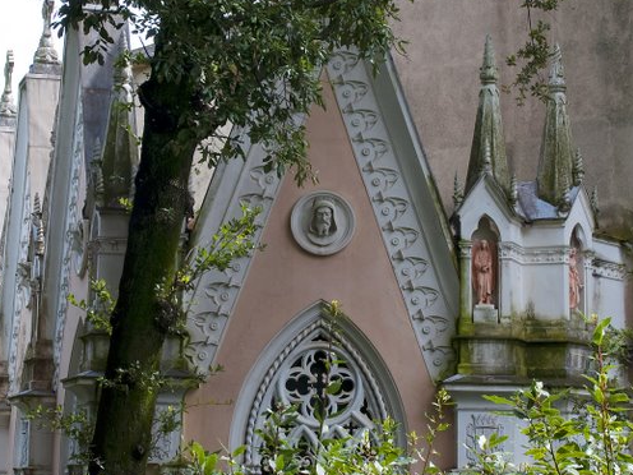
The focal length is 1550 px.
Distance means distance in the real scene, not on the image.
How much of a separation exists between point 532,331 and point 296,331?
7.37 ft

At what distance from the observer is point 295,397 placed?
14.8 m

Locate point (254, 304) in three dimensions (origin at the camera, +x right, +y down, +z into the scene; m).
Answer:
(-0.59, 0.64, 14.80)

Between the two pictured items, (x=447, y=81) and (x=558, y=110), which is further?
(x=447, y=81)

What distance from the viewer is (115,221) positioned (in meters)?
14.9

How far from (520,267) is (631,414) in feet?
6.19

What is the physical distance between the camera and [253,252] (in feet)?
48.6

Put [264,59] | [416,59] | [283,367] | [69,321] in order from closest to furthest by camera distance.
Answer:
1. [264,59]
2. [283,367]
3. [69,321]
4. [416,59]

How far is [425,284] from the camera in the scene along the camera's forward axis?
1504cm

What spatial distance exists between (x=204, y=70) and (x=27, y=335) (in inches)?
442

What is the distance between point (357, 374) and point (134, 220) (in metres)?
3.34

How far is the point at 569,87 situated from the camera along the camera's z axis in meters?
19.7

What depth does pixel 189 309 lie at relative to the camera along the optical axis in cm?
1445

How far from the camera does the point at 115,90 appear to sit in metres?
15.2

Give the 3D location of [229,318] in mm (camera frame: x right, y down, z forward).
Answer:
(-830, 769, 14746)

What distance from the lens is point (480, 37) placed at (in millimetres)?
20389

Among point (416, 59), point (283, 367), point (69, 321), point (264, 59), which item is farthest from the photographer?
point (416, 59)

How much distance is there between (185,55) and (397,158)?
441 cm

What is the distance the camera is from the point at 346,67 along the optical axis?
15327mm

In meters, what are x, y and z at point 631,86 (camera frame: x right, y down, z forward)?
(3.90, -1.88, 19.25)

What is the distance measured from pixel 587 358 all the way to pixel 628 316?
372 cm

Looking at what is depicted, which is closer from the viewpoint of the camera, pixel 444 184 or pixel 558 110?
pixel 558 110
